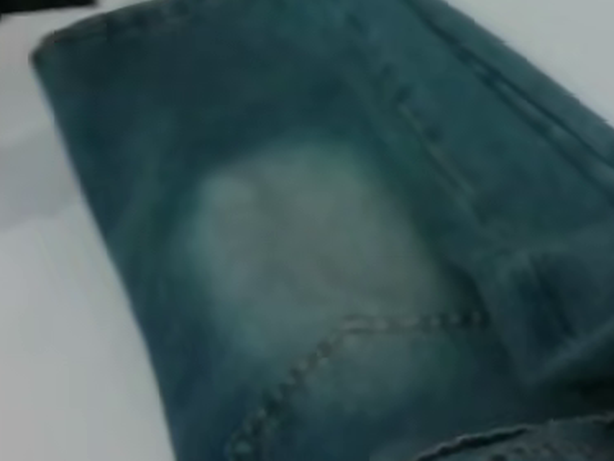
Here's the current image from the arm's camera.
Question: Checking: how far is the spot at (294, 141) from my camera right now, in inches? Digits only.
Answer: 18.2

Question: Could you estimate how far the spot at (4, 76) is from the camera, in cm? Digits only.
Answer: 59.3

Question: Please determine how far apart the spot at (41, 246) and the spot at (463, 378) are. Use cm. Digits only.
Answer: 23.8

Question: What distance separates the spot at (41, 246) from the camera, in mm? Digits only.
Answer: 502

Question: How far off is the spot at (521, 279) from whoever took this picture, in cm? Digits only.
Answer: 36.6

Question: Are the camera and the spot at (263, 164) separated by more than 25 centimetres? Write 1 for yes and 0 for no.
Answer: 1

